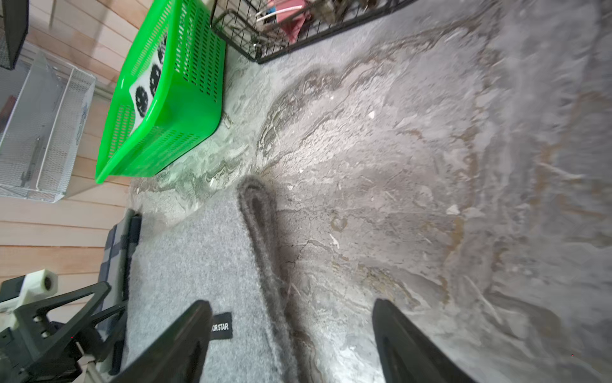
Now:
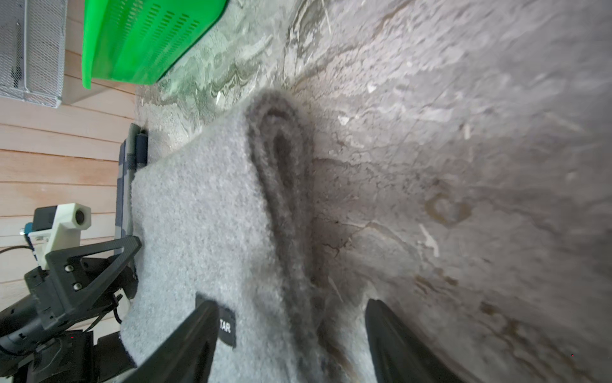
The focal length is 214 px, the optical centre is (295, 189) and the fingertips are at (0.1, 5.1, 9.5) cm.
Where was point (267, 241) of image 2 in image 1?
[250, 253]
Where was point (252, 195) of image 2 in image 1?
[241, 229]
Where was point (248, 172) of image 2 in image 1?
[239, 216]
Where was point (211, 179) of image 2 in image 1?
[214, 228]
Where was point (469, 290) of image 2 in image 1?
[352, 260]
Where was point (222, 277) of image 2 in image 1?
[221, 294]
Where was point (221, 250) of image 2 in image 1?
[220, 275]
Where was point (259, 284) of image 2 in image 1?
[246, 282]
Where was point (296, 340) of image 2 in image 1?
[270, 313]
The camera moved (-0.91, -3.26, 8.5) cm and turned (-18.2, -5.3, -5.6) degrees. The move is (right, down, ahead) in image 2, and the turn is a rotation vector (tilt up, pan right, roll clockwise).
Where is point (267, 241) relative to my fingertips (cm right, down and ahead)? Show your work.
Same point in image 1: (250, 253)
Lens distortion: small
Corrected for the turn = (250, 253) rotated by (18.2, 5.3, 5.6) degrees = (269, 179)
Shift in y = 179 − 241 = -62 px
Pixels from centre = 179 − 189 = -10 px
Depth = (focal length × move down − pixels from centre × move ahead) / shift = (214 × (-3.26) − (-10) × 8.5) / (-62) = (-697.64 − (-85)) / (-62) = -612.64 / (-62) = 9.9 cm
Right of the camera ≈ -1.3 cm
Down from the camera ≈ 2.2 cm
From the fingertips = (right, down, depth) − fingertips = (-1.3, 2.2, 9.9) − (0.1, 5.1, 9.5) = (-1.4, -2.9, 0.4) cm
Between the fingers? no
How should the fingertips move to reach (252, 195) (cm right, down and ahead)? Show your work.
Same point in image 1: (241, 229)
Lens distortion: small, but non-square pixels can throw off triangulation
Depth by eye ≈ 10.6 cm
Right of the camera = (x − centre x) × depth / focal length = (252 − 295) × 10.6 / 214 = -2.1 cm
Down from the camera = (y − centre y) × depth / focal length = (195 − 189) × 10.6 / 214 = 0.3 cm
From the fingertips = (right, down, depth) − fingertips = (-2.1, 0.3, 10.6) − (0.1, 5.1, 9.5) = (-2.2, -4.8, 1.1) cm
Between the fingers? no
